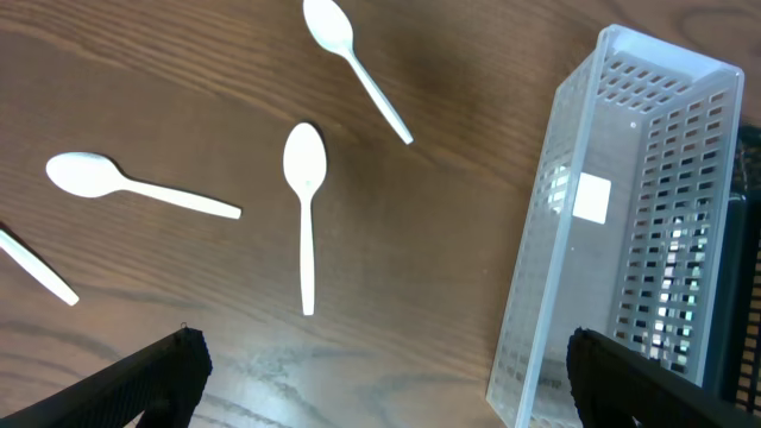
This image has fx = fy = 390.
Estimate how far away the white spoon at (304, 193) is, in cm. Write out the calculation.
Actual size ≈ 17.2 cm
Edges: (304, 123), (304, 314)
Apparent size = 314 - 123 = 191 px
Distance = focal length · actual size / apparent size = 390 · 17.2 / 191 = 35.1 cm
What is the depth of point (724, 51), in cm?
42.8
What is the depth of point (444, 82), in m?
0.38
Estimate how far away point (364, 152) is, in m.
0.36
